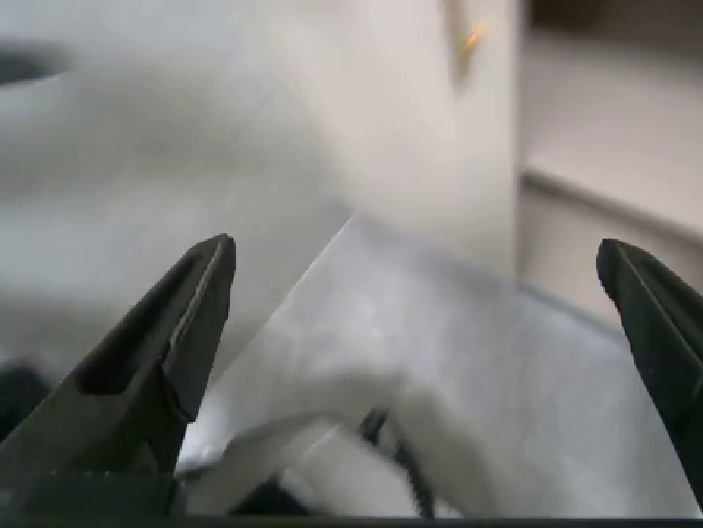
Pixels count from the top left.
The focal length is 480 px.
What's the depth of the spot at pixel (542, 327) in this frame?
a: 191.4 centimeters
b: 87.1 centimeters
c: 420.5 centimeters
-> b
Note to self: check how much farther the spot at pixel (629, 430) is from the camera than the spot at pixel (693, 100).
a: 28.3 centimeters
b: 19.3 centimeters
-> b
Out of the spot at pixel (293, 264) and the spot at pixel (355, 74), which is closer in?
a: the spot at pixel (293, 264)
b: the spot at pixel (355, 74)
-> b
